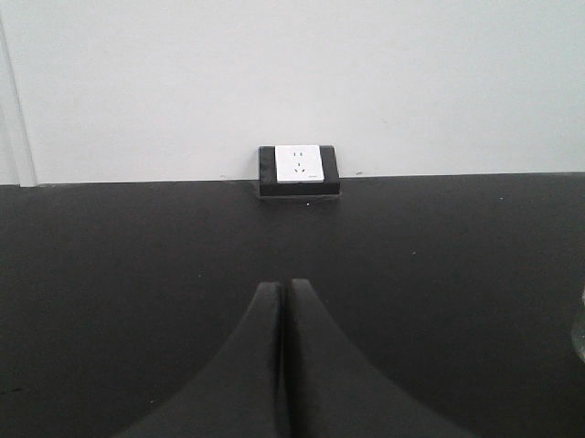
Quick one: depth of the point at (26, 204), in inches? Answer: Approximately 30.2 inches
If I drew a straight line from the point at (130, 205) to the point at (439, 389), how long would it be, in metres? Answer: Approximately 0.564 metres
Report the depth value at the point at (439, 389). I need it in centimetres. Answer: Approximately 40.0 centimetres
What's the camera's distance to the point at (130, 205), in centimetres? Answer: Approximately 76.8 centimetres
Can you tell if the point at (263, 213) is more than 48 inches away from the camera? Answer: No
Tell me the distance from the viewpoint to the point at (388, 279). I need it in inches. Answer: Approximately 22.2 inches
